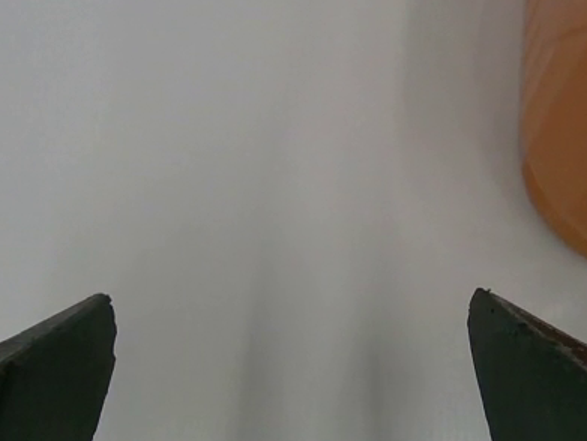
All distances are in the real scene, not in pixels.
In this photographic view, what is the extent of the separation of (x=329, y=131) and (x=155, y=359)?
135 millimetres

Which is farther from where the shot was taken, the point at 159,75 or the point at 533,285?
the point at 159,75

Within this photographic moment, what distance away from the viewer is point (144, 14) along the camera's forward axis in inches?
12.88

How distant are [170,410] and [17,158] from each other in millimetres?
149

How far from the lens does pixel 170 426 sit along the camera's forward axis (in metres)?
0.244

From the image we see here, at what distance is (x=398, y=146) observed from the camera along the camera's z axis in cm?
28.6

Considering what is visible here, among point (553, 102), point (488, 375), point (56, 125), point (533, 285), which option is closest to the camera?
point (488, 375)

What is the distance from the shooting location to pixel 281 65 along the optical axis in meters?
0.308

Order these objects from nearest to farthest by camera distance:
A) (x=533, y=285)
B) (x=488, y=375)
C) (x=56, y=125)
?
1. (x=488, y=375)
2. (x=533, y=285)
3. (x=56, y=125)

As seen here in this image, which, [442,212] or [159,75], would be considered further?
[159,75]

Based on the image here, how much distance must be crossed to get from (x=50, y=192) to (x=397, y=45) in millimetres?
190

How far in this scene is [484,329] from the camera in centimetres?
13.8

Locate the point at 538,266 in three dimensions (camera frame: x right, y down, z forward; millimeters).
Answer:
(109, 20, 259)

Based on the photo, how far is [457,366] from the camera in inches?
9.65

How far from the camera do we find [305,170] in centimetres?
28.4

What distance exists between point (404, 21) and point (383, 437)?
0.211 meters

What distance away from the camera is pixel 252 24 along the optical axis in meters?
0.319

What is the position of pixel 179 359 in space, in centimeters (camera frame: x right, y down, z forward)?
(-4.9, 6.0, 25.4)

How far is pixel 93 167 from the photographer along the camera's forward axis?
29.2 centimetres

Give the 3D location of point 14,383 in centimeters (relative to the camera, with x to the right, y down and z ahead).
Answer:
(-4.5, 2.6, 9.5)

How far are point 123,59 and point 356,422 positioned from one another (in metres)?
0.219

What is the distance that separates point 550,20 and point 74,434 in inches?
8.71
